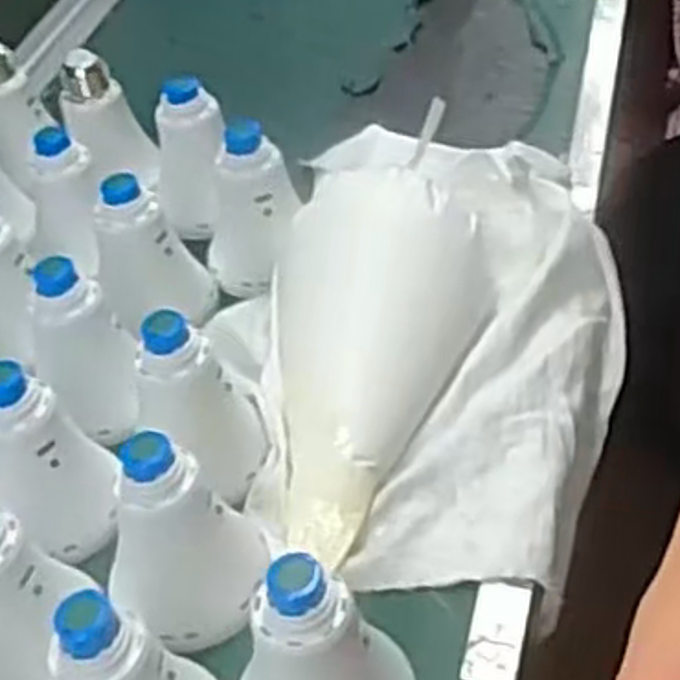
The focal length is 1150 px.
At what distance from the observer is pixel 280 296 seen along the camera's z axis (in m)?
0.566

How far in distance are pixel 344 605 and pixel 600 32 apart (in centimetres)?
50.1

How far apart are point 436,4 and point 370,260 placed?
35.1 centimetres

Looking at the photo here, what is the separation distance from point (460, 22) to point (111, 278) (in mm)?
358

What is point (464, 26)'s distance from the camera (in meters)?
0.788

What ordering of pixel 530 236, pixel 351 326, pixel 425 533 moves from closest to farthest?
1. pixel 425 533
2. pixel 351 326
3. pixel 530 236

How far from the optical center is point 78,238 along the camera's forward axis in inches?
24.09

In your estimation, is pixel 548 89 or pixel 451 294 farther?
pixel 548 89

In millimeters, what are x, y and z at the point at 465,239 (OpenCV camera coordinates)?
(61, -48, 550)

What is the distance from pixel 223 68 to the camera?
790mm

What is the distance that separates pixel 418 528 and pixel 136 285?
18.8cm

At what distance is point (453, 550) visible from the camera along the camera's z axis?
0.467 m

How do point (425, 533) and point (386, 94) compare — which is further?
point (386, 94)

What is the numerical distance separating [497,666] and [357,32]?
0.510 metres

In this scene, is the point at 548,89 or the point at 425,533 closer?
the point at 425,533

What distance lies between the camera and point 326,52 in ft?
2.590

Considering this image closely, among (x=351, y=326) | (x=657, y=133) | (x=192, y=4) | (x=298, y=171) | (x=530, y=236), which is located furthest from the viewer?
(x=657, y=133)

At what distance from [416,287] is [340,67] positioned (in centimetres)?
28.8

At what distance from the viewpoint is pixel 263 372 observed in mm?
539

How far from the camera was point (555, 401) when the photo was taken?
1.695 feet

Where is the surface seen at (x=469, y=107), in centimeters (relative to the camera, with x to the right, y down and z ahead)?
(8.1, -14.5, 71.2)

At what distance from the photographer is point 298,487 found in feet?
1.599

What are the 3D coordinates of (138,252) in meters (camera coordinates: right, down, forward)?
(-0.098, -0.043, 0.562)
